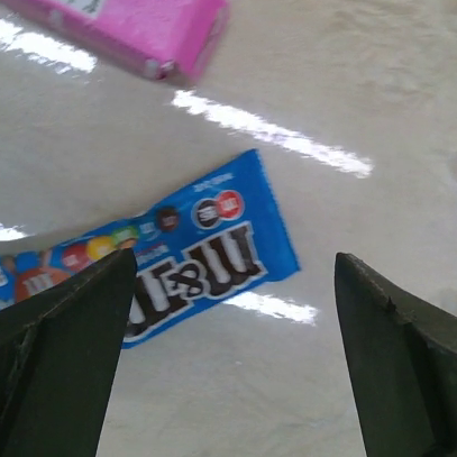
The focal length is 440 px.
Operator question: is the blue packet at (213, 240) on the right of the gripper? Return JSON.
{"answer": false}
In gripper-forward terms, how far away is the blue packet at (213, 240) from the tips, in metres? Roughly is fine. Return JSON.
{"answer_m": 0.03}
